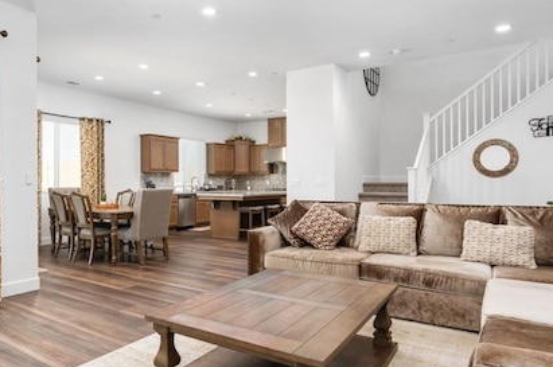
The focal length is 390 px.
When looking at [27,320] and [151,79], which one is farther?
[151,79]

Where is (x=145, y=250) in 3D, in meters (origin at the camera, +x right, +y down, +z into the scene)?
(-2.03, 1.04, 5.92)

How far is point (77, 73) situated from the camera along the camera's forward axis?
6.13m

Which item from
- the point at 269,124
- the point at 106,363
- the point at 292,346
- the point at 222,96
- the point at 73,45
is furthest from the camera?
the point at 269,124

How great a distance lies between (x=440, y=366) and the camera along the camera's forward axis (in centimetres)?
243

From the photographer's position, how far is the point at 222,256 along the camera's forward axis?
19.2 ft

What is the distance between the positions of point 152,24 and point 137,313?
3090 mm

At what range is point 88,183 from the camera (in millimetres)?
7232

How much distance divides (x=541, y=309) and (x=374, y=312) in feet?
2.86

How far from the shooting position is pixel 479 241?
340cm

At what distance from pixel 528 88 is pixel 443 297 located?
4382 millimetres

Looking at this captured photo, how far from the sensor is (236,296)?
91.0 inches

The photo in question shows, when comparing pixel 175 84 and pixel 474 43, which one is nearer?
pixel 474 43

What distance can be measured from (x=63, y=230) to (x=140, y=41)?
297cm

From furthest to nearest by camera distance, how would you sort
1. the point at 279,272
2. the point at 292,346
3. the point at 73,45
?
the point at 73,45
the point at 279,272
the point at 292,346

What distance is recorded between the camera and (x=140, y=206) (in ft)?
16.7

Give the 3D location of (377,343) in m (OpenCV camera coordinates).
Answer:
(0.63, 1.01, 2.55)

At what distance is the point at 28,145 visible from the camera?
385 cm

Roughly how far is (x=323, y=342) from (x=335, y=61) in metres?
4.93

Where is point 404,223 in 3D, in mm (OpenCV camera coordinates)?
(1163, 375, 3753)

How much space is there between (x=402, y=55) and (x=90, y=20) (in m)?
4.16

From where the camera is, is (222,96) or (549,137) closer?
(549,137)

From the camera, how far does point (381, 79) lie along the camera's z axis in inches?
344
